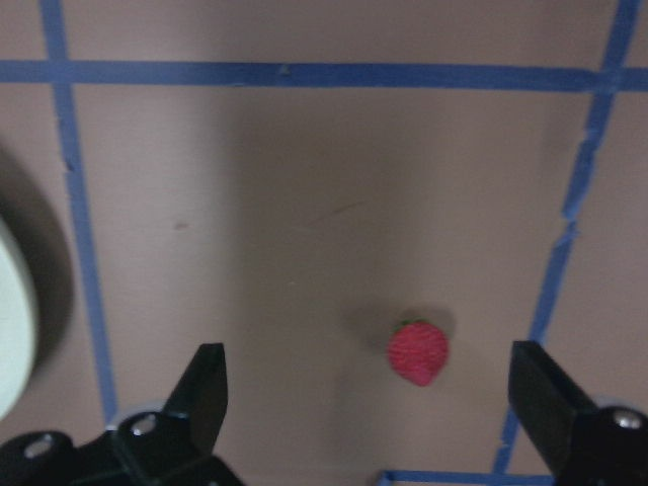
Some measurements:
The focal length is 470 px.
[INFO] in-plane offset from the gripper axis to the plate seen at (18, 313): 0.184 metres left; 0.020 metres down.
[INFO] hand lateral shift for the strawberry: 0.032 metres right.
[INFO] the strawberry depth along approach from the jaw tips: 0.086 metres.
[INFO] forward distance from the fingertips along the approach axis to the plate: 0.092 metres.
